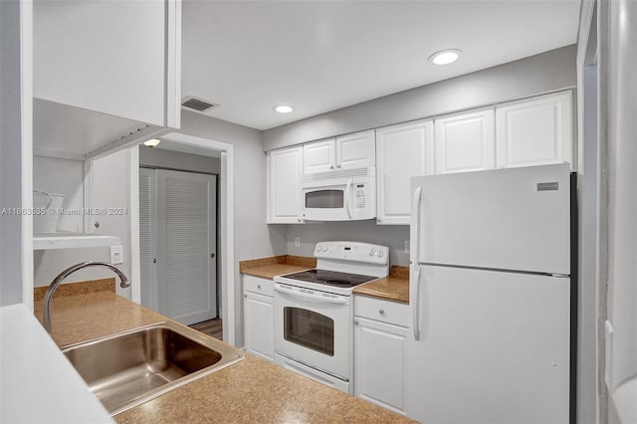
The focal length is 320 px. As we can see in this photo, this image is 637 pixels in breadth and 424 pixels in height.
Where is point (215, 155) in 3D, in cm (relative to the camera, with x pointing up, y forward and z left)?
(78, 443, 143)

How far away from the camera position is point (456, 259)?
5.79 ft

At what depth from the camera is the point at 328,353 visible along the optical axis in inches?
98.2

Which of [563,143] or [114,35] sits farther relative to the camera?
[563,143]

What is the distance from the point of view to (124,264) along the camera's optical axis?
2.15 metres

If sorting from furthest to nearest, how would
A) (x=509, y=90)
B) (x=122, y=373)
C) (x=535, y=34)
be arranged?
(x=509, y=90) → (x=535, y=34) → (x=122, y=373)

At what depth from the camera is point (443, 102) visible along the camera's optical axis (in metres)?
2.29

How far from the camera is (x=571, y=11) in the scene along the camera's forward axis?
1523 mm

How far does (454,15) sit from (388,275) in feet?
6.41

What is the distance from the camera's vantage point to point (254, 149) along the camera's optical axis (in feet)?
11.3

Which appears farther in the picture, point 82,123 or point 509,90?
point 509,90

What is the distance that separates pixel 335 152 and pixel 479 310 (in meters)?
1.79

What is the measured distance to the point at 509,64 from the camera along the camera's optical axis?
6.64 ft

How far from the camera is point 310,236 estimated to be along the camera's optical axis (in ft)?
11.4

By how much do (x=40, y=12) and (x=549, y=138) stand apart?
2.31 meters

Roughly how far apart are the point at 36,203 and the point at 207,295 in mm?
3458

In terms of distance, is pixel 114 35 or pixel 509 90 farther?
pixel 509 90

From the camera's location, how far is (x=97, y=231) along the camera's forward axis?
6.58ft

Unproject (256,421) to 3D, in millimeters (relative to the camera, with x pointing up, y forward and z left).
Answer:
(-500, 763, 148)

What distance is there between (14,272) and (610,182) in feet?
2.30

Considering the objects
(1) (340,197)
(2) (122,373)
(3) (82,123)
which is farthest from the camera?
(1) (340,197)

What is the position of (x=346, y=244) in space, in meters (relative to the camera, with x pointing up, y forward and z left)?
(-0.31, 3.05, -0.27)

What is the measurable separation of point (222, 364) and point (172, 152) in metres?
3.66
